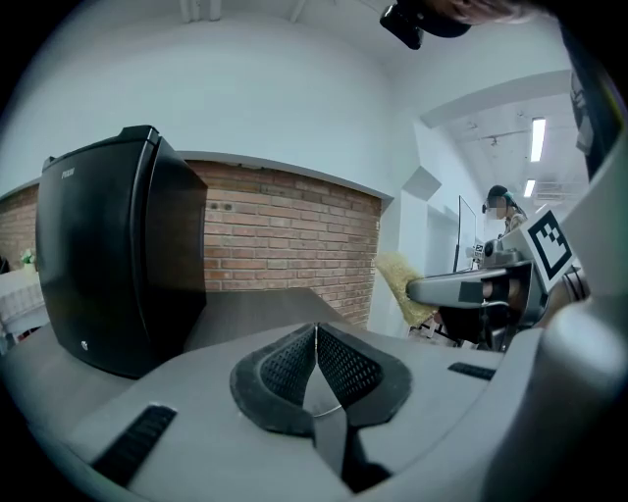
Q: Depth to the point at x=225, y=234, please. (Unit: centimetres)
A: 69.2
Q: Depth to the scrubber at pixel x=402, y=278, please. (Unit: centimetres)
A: 15.4
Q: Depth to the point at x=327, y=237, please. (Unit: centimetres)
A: 94.5
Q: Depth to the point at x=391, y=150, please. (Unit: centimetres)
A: 97.4
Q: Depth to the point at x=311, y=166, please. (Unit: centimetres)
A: 71.0
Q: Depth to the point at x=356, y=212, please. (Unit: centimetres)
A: 103.1
